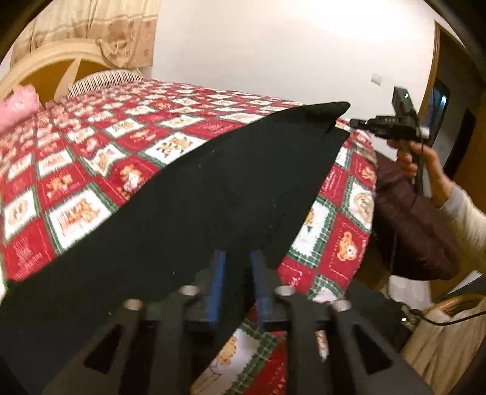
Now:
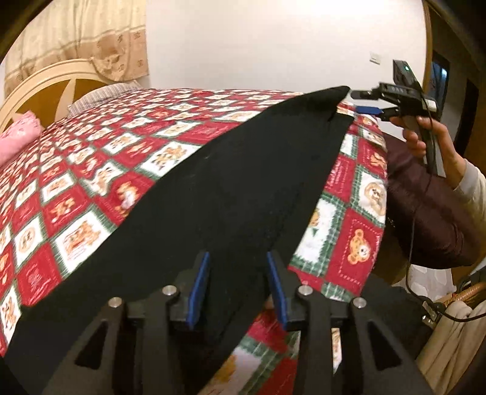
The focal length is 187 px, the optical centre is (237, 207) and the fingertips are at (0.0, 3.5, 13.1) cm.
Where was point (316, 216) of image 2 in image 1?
[311, 215]
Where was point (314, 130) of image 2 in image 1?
[312, 140]
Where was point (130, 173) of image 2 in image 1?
[133, 157]
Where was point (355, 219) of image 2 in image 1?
[345, 223]
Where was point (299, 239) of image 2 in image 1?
[295, 234]
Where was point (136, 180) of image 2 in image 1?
[140, 164]
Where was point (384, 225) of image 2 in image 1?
[370, 231]
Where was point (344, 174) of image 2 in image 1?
[337, 182]
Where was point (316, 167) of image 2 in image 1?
[313, 175]
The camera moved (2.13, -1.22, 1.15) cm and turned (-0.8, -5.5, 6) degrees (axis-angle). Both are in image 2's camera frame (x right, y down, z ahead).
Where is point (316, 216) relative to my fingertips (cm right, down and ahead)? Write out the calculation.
In image 1: (311, 215)
Lens distortion: small
Without the rotation = (311, 215) rotated by (0.8, 5.5, -6) degrees = (333, 204)
Parallax in x = 333 - 316 = 17 px
Pixels from centre = 333 - 237 = 96 px
Depth = (focal length * move right - pixels from centre * move ahead) / parallax = (187 * 2.13 - 96 * 1.15) / 17 = (398.31 - 110.4) / 17 = 287.91 / 17 = 16.9 cm
Right of the camera ≈ 7.7 cm
Down from the camera ≈ 0.9 cm
Offset = (right, down, depth) - fingertips = (7.7, 0.9, 16.9) - (0.0, 3.5, 13.1) = (7.7, -2.6, 3.8) cm
If I closed now, would that point be between the fingertips? no
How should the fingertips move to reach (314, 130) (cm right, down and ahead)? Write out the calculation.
In image 1: (312, 140)
Lens distortion: too large to triangulate
Depth by eye ≈ 27.1 cm
Right of the camera ≈ 12.7 cm
Down from the camera ≈ -12.8 cm
Offset = (right, down, depth) - fingertips = (12.7, -12.8, 27.1) - (0.0, 3.5, 13.1) = (12.7, -16.3, 14.0) cm
If I closed now, would that point be between the fingertips? no
